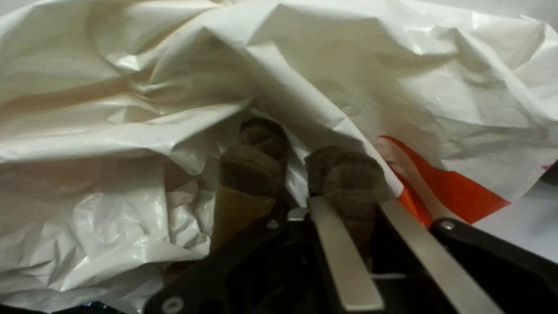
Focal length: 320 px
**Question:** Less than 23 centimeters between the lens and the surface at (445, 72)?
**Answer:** yep

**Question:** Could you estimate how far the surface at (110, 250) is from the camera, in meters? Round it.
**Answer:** Depth: 0.20 meters.

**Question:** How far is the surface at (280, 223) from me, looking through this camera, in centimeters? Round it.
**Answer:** Looks like 12 centimeters.

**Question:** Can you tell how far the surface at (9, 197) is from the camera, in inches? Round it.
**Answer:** That's 7 inches.

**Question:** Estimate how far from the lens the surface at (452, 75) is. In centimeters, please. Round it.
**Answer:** Around 13 centimeters.

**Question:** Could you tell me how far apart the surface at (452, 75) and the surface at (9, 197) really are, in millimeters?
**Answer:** 225 millimeters

